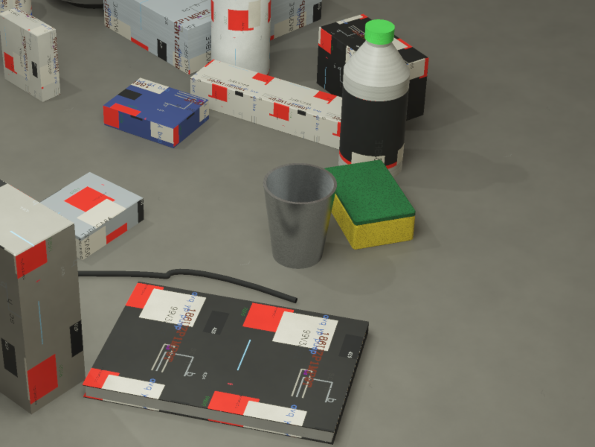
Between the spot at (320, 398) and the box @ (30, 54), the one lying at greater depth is the box @ (30, 54).
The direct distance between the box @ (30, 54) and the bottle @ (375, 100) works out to 0.4 meters.
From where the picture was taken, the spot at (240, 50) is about 1.7 meters away.
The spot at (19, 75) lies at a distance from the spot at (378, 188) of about 0.5 meters.
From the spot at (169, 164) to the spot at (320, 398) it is 0.4 meters.
